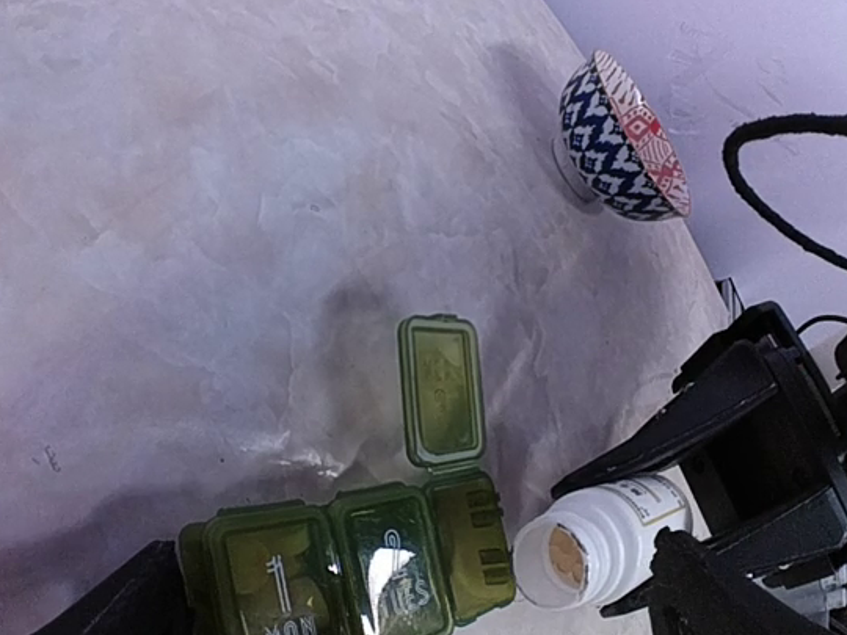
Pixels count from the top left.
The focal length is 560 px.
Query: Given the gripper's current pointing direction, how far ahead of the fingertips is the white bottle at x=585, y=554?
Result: Around 1.6 centimeters to go.
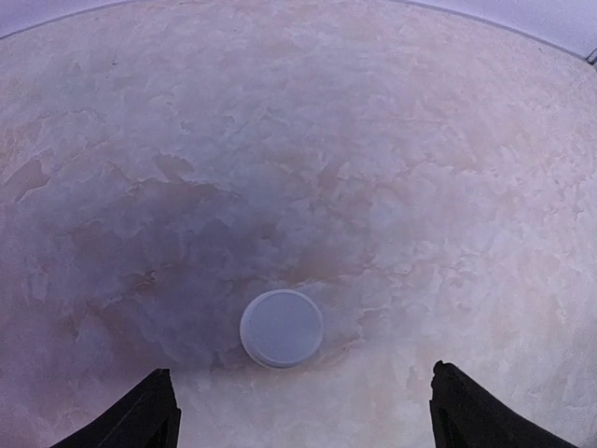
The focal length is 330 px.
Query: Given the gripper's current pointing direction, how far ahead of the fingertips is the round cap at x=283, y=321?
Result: Around 2.5 centimeters to go.
